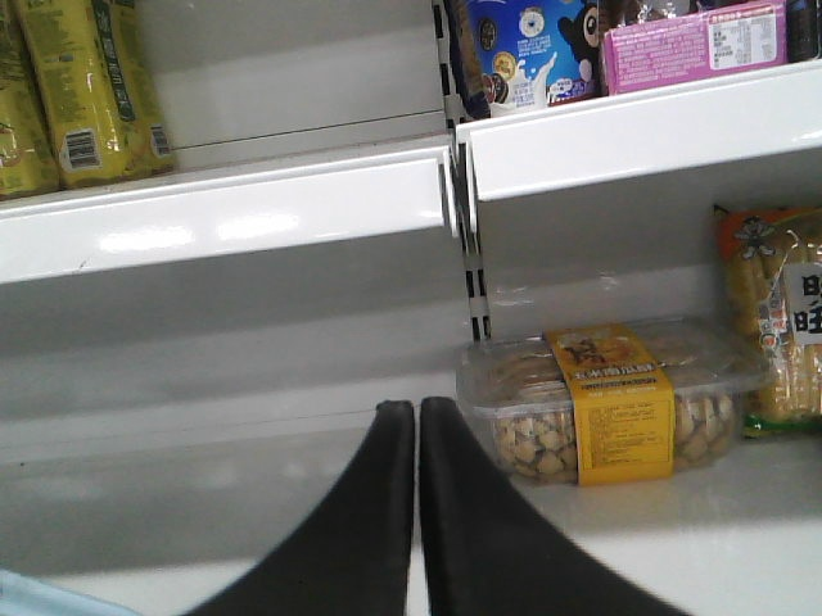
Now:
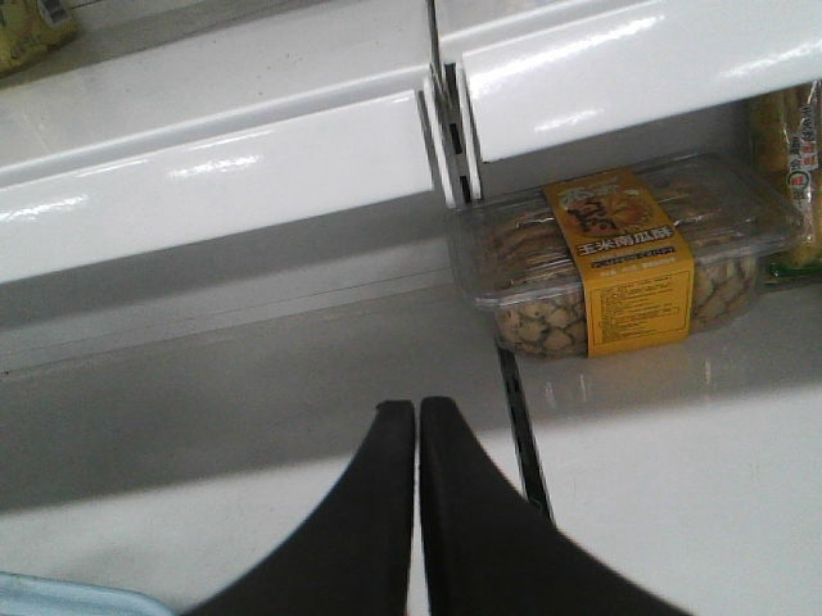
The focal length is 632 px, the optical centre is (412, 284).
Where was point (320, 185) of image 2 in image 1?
[363, 217]
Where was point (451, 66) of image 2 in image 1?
[463, 144]
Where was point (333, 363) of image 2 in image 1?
[335, 475]
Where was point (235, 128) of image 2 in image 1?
[310, 174]
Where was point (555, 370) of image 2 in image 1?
[546, 494]
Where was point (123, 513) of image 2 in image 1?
[110, 590]
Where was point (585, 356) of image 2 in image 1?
[575, 483]
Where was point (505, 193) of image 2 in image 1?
[511, 335]
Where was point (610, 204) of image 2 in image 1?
[602, 346]
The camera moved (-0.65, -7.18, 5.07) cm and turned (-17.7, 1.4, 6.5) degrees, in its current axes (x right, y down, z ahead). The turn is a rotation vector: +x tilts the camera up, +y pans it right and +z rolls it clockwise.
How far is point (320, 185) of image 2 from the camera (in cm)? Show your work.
In image 1: (363, 217)
Lens distortion: small
Corrected for the turn = (363, 217) rotated by (17.7, -1.4, -6.5) degrees = (323, 14)
Shift in y = 14 − 185 = -171 px
Pixels from centre = 14 − 284 = -270 px
Depth = (focal length × move down − pixels from centre × move ahead) / shift = (632 × (-7.18) − (-270) × 5.07) / (-171) = (-4537.76 − (-1368.9)) / (-171) = -3168.86 / (-171) = 18.5 cm
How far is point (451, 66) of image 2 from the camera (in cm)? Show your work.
In image 1: (463, 144)
Lens distortion: small
Corrected for the turn = (463, 144) rotated by (17.7, -1.4, -6.5) degrees = (423, -88)
Shift in y = -88 − 66 = -154 px
Pixels from centre = -88 − 284 = -372 px
Depth = (focal length × move down − pixels from centre × move ahead) / shift = (632 × (-7.18) − (-372) × 5.07) / (-154) = (-4537.76 − (-1886.04)) / (-154) = -2651.72 / (-154) = 17.2 cm
